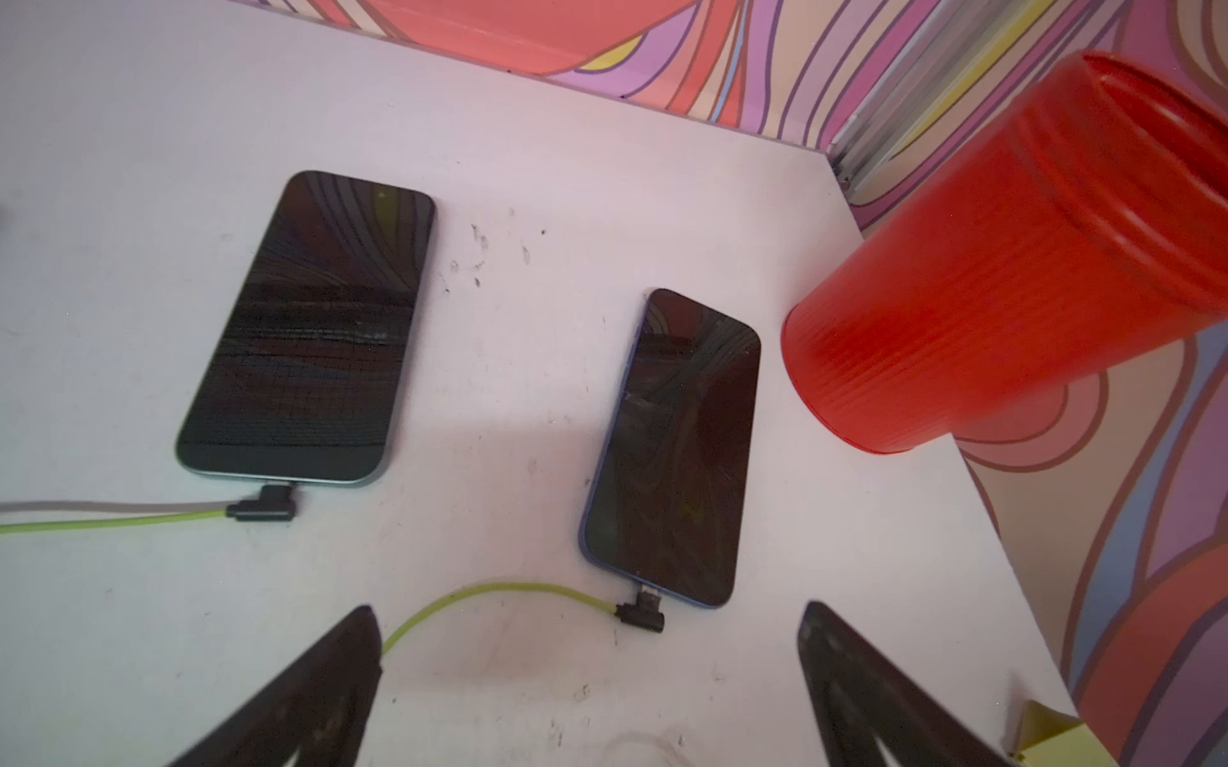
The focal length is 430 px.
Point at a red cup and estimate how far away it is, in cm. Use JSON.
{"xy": [1051, 262], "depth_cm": 15.5}
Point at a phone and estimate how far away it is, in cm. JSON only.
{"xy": [291, 411], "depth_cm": 17.0}
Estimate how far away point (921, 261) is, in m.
0.190
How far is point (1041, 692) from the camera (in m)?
0.212
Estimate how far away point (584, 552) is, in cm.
18.0
